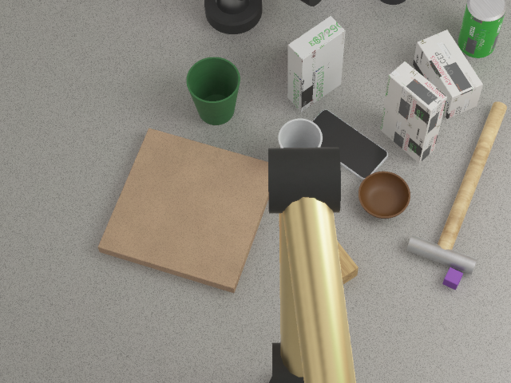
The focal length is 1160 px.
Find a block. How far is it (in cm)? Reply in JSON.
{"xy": [453, 278], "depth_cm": 183.5}
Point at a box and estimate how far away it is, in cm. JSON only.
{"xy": [448, 72], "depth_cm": 194.6}
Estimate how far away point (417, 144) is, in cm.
191.0
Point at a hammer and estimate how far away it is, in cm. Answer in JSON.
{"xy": [462, 202], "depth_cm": 189.1}
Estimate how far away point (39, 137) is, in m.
1.99
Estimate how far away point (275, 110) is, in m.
2.00
